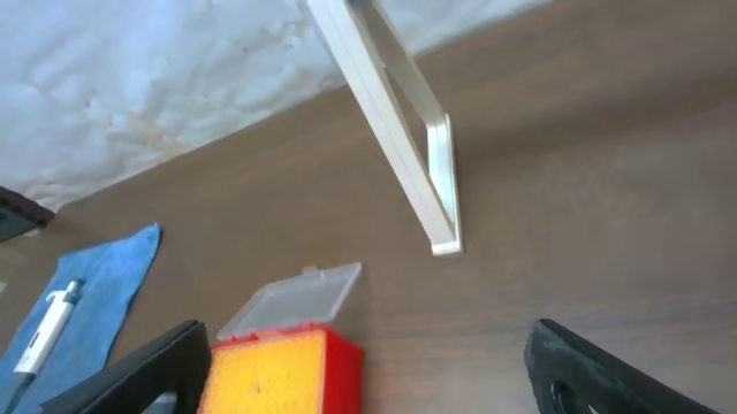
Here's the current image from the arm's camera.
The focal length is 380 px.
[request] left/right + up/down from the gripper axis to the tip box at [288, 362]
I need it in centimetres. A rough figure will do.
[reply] 6 cm left, 16 cm down
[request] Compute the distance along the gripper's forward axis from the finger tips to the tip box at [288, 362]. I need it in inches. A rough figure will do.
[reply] approximately 5 in
